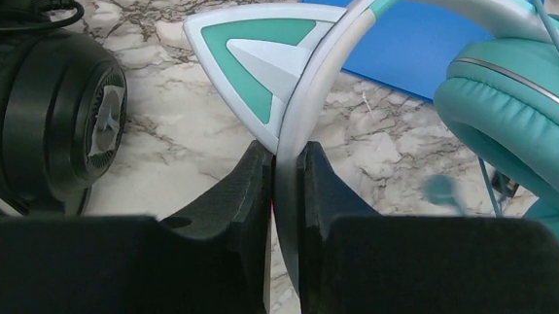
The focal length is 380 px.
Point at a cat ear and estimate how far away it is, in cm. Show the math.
Pixel: (255, 49)
Edges: (186, 20), (299, 76)
Size in pixels = √((299 − 186)² + (76 − 20)²) = 126 px
Actual size ≈ 4.1 cm
Depth = focal length × actual size / size in pixels = 380 × 4.1 / 126 = 12.4 cm
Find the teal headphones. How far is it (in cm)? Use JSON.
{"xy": [527, 94], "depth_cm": 12.0}
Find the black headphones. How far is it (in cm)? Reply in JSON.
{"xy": [57, 83], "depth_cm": 18.7}
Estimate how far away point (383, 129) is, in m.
0.336
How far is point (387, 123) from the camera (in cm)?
33.8
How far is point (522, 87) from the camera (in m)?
0.122
